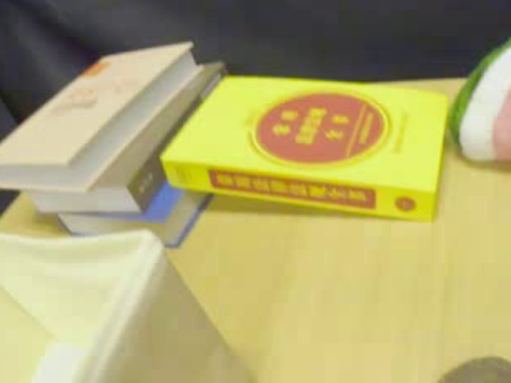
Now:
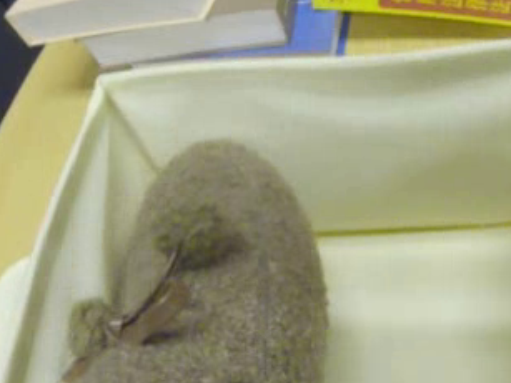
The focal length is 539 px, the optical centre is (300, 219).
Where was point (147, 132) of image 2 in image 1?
out of view
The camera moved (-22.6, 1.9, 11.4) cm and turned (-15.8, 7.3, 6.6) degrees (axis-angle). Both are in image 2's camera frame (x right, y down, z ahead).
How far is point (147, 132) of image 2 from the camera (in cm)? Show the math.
In image 1: out of view, so can't triangulate
Depth ≈ 20.8 cm
